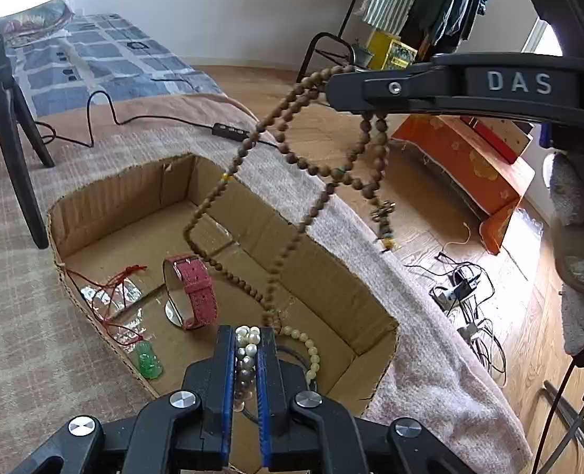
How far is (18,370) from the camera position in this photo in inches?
6.27

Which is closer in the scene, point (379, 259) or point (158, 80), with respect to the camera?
point (379, 259)

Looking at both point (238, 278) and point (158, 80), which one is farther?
point (158, 80)

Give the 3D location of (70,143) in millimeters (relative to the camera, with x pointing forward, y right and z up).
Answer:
(342, -286, 129)

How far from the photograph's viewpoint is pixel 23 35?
1.848ft

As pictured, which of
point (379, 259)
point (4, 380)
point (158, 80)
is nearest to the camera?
point (4, 380)

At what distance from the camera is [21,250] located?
0.735 feet

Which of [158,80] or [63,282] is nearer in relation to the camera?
[63,282]

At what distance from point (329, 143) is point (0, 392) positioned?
1390mm

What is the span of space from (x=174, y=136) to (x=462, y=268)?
1.058m

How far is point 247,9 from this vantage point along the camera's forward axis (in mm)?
1480

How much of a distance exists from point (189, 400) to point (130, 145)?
0.389m

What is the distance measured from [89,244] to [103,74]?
0.507m

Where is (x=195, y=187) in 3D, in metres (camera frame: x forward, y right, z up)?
(0.323, -0.099, 0.052)

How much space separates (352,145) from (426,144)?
40.5 centimetres

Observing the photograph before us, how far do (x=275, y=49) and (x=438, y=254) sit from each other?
1565mm

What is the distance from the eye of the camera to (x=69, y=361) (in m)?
0.184

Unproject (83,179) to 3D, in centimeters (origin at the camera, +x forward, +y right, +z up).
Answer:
(30.9, -23.3, 6.9)

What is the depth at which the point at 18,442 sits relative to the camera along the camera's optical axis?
0.411 ft

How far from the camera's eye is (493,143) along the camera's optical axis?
150.0 cm

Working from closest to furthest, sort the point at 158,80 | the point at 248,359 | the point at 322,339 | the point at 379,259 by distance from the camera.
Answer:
the point at 248,359, the point at 322,339, the point at 379,259, the point at 158,80

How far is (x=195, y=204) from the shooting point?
333mm

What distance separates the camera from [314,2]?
167.1 centimetres
